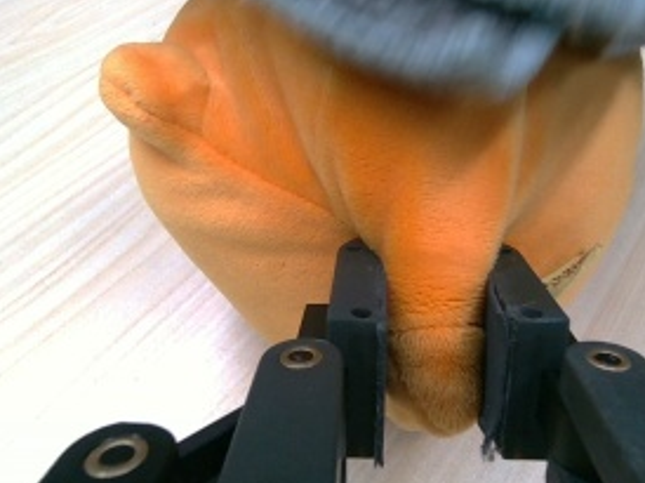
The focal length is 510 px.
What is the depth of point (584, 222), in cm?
10.5
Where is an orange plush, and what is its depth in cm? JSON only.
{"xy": [424, 187], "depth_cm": 8.0}
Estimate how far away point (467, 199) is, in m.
0.080
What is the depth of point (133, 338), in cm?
16.7
